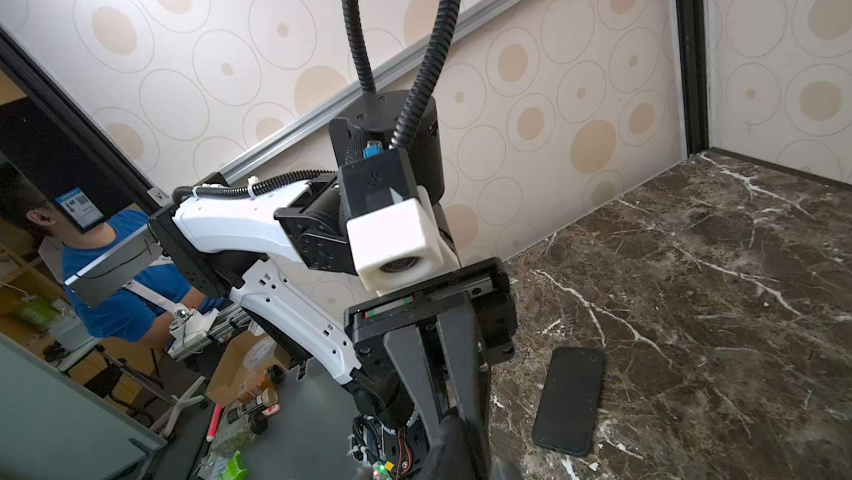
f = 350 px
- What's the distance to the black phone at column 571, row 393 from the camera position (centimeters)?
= 48.7
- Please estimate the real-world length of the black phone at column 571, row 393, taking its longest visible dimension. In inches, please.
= 5.8
